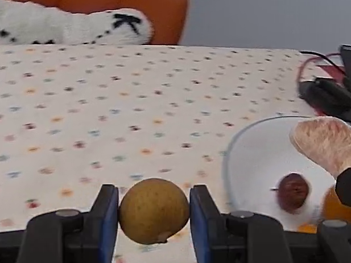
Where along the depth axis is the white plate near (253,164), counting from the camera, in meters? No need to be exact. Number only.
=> 0.31
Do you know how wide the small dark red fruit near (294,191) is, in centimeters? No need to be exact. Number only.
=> 3
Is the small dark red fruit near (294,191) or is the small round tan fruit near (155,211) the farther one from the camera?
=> small dark red fruit
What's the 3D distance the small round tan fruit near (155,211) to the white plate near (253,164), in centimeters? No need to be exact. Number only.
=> 18
